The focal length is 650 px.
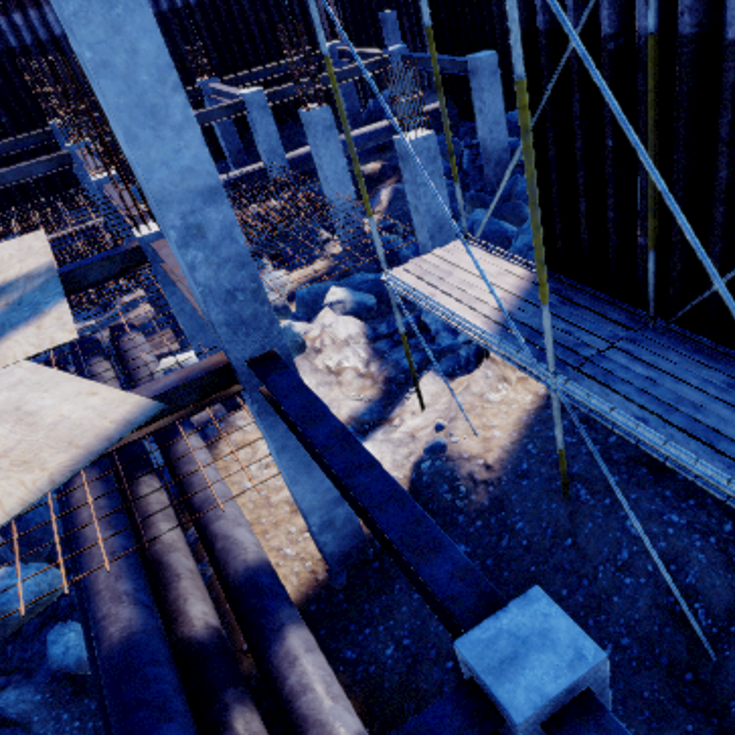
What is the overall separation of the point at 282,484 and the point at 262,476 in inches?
20.6

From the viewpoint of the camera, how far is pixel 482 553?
8.23 m

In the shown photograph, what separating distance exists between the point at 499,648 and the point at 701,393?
153 inches

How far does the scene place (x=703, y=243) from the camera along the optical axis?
6.42m

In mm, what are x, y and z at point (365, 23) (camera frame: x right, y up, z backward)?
(318, 17051, -35039)

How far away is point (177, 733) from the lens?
238 inches

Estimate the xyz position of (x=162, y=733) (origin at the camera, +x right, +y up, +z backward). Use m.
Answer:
(-1.83, -3.39, -6.02)

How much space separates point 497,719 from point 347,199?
15160 mm

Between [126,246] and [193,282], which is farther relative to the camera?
[126,246]

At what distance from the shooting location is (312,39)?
30.4 m

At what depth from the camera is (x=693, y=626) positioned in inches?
251

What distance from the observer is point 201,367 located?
735 cm

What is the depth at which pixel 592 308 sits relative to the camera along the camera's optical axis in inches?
306

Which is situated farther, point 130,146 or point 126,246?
point 126,246

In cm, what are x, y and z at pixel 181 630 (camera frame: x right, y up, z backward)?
(-213, -314, -783)

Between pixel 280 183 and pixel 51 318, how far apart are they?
13.1 metres

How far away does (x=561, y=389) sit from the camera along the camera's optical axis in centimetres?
692

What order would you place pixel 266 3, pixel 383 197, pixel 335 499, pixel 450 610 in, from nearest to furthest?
pixel 450 610, pixel 335 499, pixel 383 197, pixel 266 3

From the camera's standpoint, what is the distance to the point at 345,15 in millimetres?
34530

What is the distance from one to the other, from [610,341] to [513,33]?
11.1ft

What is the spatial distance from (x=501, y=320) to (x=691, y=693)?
480cm

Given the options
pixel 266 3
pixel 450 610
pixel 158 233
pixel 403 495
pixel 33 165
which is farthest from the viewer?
pixel 266 3
